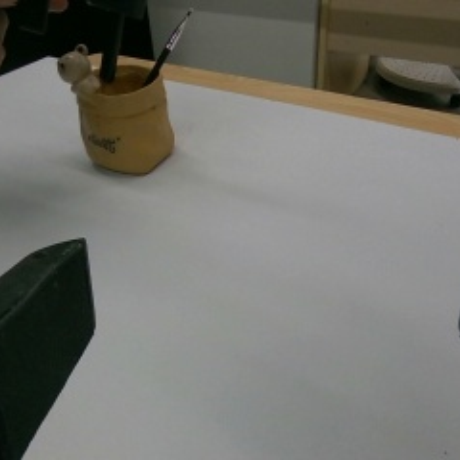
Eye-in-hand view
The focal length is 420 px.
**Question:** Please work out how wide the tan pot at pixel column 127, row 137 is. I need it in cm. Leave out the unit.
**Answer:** 8

